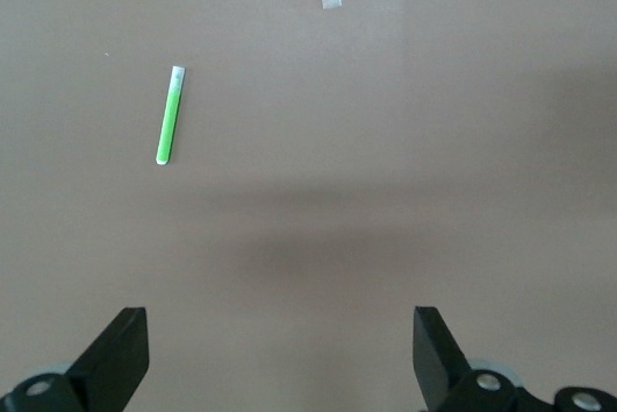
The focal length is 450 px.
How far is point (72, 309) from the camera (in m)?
0.641
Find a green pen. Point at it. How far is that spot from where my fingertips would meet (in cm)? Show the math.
Where the fingertips would meet: at (282, 316), depth: about 16.4 cm
Green pen: at (170, 114), depth: about 58.9 cm
Ahead = object depth - fingertip depth = 58.9 - 16.4 = 42.5 cm
Right of the fingertips: about -17.3 cm
Down from the fingertips: about -10.3 cm
Total distance = sqrt(ahead^2 + right^2 + down^2) = sqrt(42.5^2 + (-17.3)^2 + (-10.3)^2) = 47.0 cm
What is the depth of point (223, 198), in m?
0.609
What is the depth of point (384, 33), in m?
0.571
